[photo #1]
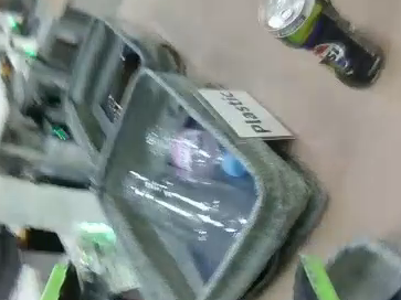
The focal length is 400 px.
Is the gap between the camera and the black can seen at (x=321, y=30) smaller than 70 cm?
yes
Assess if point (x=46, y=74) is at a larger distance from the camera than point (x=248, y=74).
yes
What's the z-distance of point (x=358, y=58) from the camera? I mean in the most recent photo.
roughly 35.7 cm
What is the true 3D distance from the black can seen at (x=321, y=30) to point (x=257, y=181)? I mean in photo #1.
roughly 14.3 cm
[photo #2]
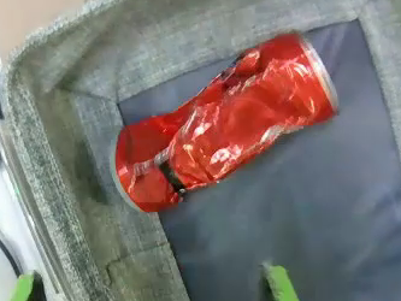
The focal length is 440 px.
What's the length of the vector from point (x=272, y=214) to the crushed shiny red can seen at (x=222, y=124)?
roughly 7.4 cm
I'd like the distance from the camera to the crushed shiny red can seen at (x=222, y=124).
roughly 23.7 cm
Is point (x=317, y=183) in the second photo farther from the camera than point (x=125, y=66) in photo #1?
no
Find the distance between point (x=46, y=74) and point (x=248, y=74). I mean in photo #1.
roughly 187.4 cm
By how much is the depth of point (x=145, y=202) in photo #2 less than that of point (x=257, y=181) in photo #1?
9.3 cm
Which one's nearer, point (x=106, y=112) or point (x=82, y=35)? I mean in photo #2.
point (x=82, y=35)
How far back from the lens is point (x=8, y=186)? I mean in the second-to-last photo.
roughly 80.4 cm
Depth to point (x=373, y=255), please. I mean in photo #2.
roughly 26.7 cm
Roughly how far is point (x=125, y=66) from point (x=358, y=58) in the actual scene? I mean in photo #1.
roughly 55.4 cm
